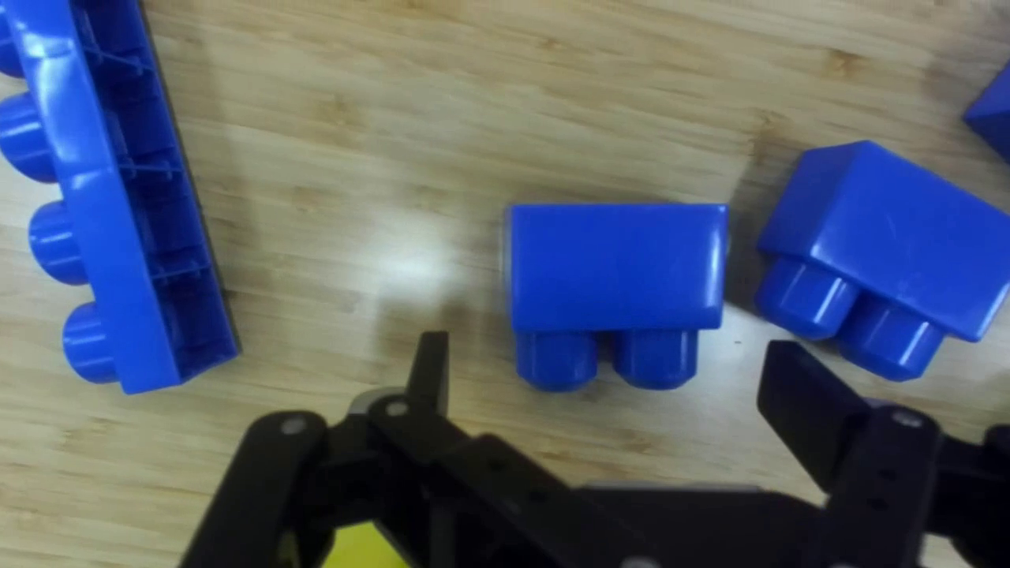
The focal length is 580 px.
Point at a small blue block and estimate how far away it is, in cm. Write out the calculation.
Position in the image: (617, 271)
Edges: (508, 298), (722, 297)
Apparent size = √((722 − 508)² + (298 − 297)²) = 214 px
Real size ≈ 6.0 cm
Depth = focal length × real size / apparent size = 580 × 6.0 / 214 = 16.3 cm
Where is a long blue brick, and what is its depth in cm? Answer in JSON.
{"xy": [110, 197], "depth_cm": 16.2}
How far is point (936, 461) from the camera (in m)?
0.098
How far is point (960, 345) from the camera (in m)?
0.214
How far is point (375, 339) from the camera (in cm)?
20.2
